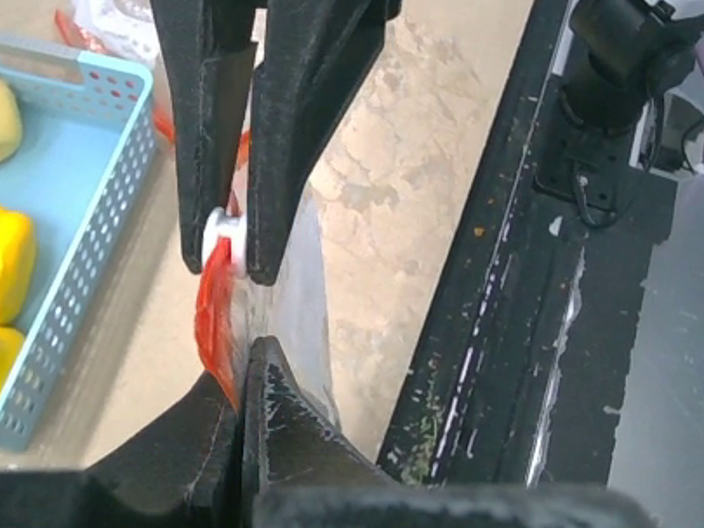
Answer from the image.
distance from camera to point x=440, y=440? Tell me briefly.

The camera is 480 millimetres from point x=440, y=440.

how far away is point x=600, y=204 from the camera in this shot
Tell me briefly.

The depth is 562 millimetres.

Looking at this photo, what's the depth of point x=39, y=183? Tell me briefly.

It's roughly 529 millimetres from the lens.

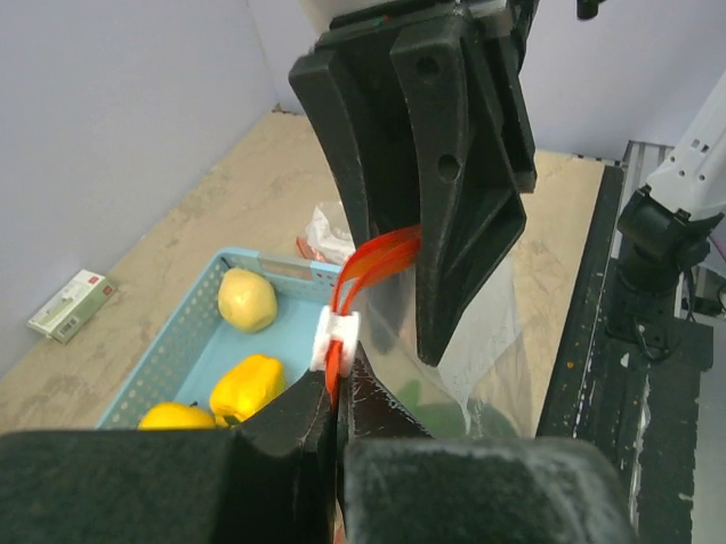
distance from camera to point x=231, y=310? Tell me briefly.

The camera is 576 millimetres from point x=231, y=310.

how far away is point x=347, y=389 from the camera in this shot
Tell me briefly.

The depth is 100 millimetres.

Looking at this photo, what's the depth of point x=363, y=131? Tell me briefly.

It's roughly 168 millimetres from the lens.

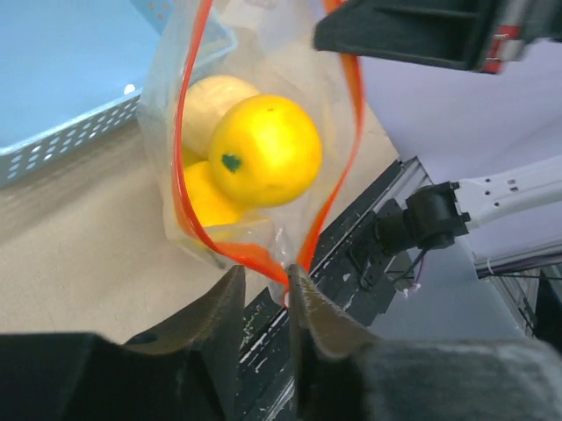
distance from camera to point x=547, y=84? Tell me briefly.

The camera is 596 millimetres from point x=547, y=84.

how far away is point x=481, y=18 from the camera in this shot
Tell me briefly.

The depth is 160 millimetres.

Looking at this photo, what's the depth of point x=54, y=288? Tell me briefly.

It's roughly 274 millimetres from the lens.

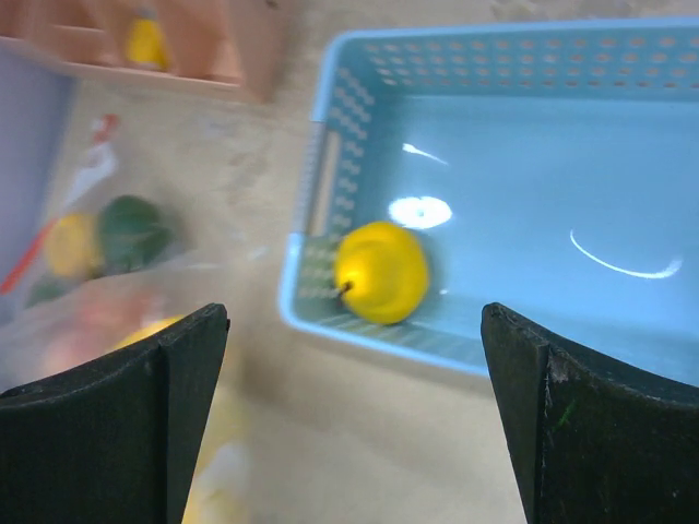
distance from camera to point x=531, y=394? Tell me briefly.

The camera is 108 millimetres from point x=531, y=394.

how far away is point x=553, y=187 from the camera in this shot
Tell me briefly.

The depth is 316 millimetres.

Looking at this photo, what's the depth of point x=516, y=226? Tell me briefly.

It's roughly 324 millimetres from the lens.

